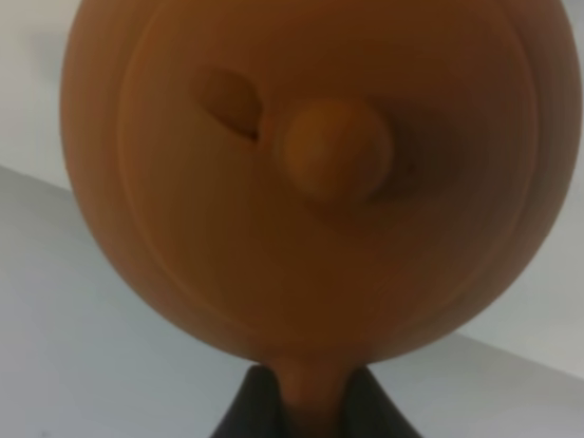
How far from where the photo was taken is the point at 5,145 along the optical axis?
320 millimetres

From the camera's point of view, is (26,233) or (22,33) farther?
(26,233)

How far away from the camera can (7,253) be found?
1.175 feet

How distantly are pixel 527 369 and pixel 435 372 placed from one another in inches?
2.03

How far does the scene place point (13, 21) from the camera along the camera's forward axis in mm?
248

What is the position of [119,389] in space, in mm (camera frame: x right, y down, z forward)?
(-102, 101, 383)

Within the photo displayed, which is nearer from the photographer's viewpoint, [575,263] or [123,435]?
[575,263]

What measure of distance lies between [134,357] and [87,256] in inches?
2.59

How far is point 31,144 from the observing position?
12.40 inches

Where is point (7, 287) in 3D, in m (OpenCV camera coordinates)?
(-0.158, 0.038, 0.363)

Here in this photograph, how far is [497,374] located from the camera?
1.219 ft

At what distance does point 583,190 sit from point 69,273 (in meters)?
0.269

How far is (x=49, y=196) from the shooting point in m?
0.346

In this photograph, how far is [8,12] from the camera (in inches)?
9.63

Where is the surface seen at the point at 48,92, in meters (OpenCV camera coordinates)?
(-0.105, -0.055, 0.280)

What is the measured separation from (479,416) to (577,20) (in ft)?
0.859

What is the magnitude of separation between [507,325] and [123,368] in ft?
0.721

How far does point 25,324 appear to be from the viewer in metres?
0.368

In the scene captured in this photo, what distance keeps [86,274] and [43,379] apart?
6.7 centimetres

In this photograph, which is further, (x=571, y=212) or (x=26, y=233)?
(x=26, y=233)

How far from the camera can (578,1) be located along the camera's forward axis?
0.182m
